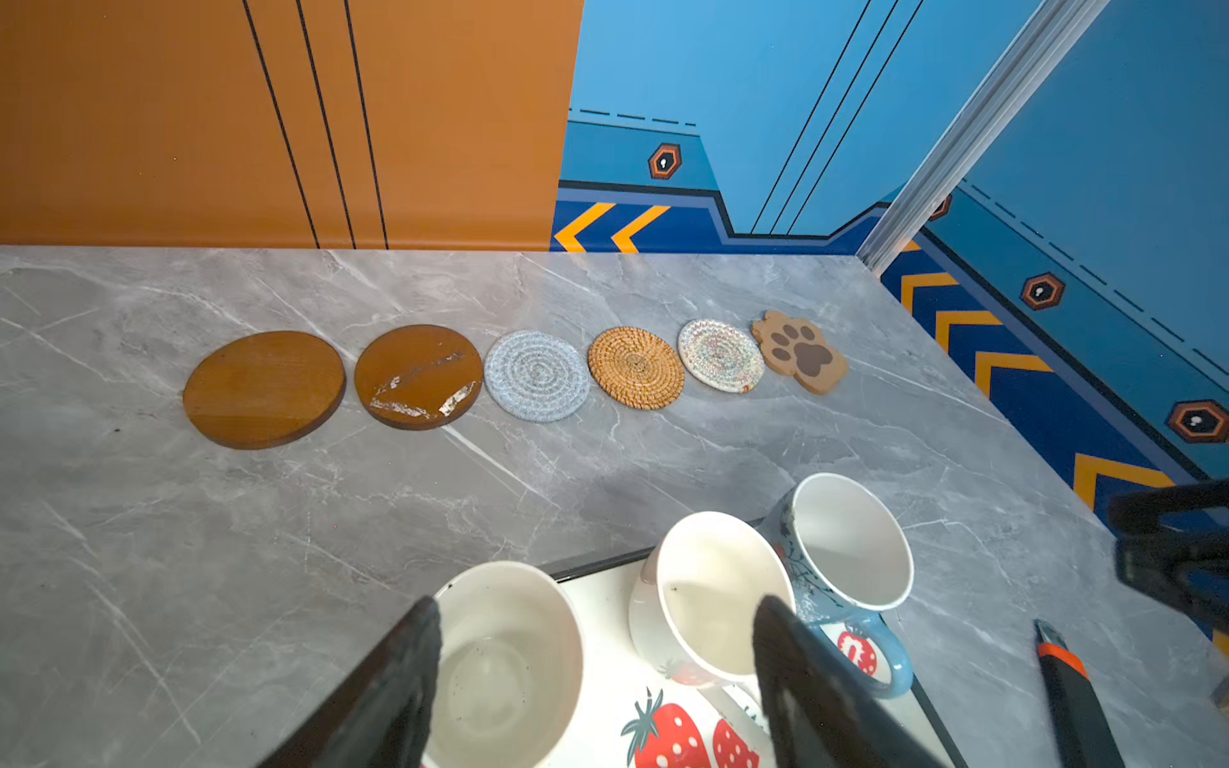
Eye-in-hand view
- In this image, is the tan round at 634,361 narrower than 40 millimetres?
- no
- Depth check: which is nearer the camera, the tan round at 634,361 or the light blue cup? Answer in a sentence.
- Of the tan round at 634,361 and the light blue cup, nearest the camera position is the light blue cup.
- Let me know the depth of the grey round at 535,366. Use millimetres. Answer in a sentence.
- The picture puts the grey round at 535,366 at a depth of 435 millimetres.
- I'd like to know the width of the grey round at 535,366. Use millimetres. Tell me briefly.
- Width-wise, the grey round at 535,366 comes in at 105 millimetres.
